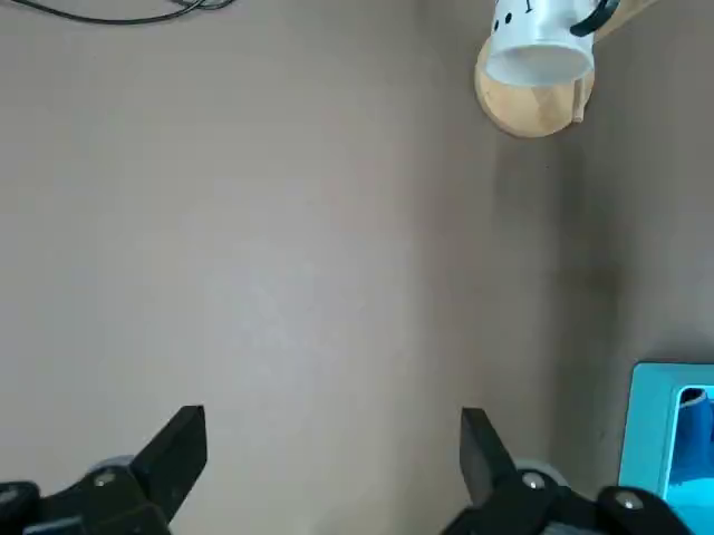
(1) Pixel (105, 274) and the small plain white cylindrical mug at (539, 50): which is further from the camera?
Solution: pixel (105, 274)
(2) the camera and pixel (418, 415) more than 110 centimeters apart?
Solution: no
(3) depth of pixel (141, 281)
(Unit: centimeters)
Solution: approximately 60.0 centimeters
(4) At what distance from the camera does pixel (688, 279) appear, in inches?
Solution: approximately 23.5 inches
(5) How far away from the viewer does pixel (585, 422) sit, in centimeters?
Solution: approximately 62.9 centimeters
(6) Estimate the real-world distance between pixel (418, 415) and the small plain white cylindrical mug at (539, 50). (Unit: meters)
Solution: approximately 0.479 meters
